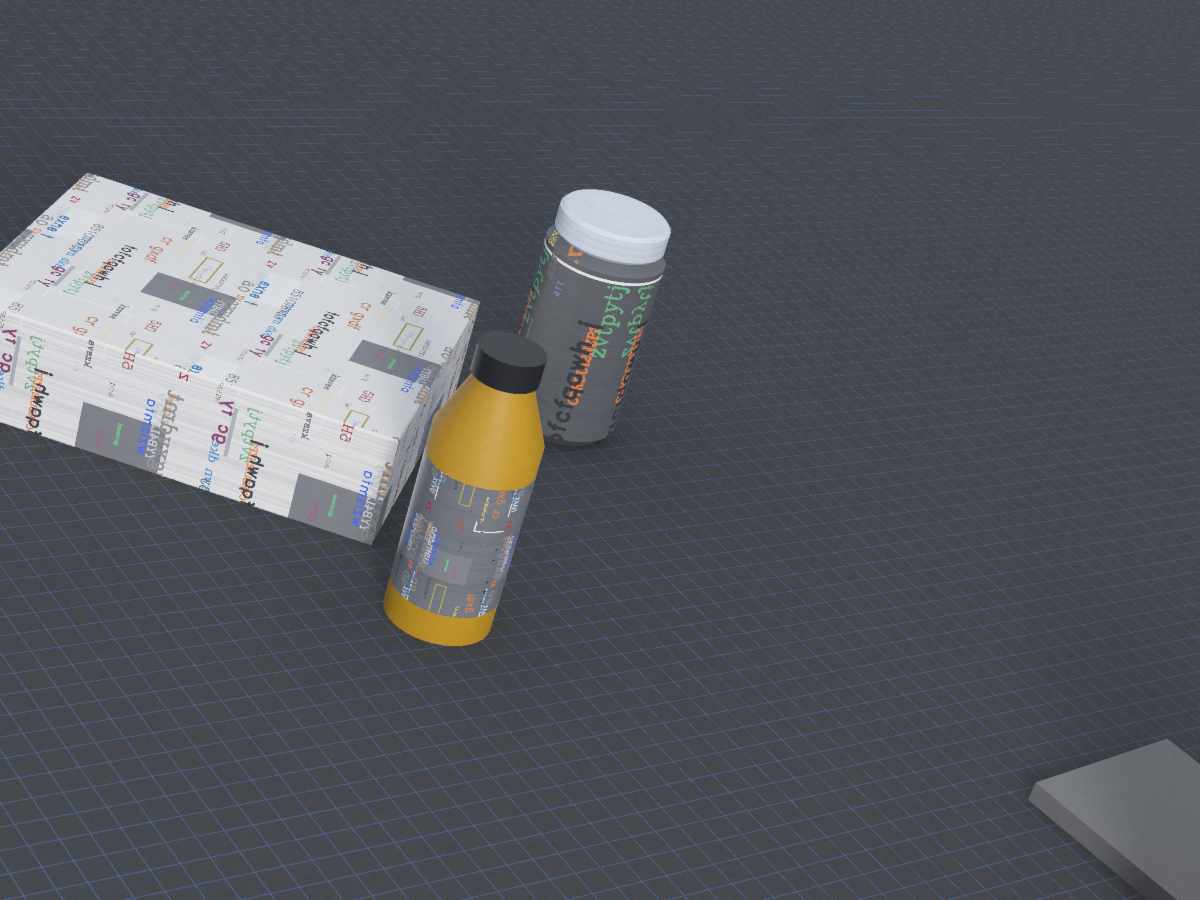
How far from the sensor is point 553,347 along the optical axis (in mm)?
1233

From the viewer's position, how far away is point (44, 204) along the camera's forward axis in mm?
1342

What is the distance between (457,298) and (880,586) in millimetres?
257

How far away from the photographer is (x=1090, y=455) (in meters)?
1.426

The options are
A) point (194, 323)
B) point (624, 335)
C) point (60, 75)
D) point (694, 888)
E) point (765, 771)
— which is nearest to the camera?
point (694, 888)

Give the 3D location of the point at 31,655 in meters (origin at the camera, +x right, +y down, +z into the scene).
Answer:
(-0.227, 0.082, 0.986)

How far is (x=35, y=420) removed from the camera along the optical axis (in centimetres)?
112.9

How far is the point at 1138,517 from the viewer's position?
1371mm

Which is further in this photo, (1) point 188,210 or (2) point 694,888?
(1) point 188,210

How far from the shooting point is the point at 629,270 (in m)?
1.215

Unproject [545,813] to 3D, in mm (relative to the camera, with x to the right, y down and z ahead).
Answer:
(-22, 145, 987)

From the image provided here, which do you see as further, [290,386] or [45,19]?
[45,19]

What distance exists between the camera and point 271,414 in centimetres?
110.6

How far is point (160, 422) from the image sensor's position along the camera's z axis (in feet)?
3.667

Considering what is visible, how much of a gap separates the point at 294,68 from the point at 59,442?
54.6cm

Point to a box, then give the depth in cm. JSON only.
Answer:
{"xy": [224, 355], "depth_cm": 112.6}

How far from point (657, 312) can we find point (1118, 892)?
20.00 inches

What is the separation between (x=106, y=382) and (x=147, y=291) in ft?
0.214
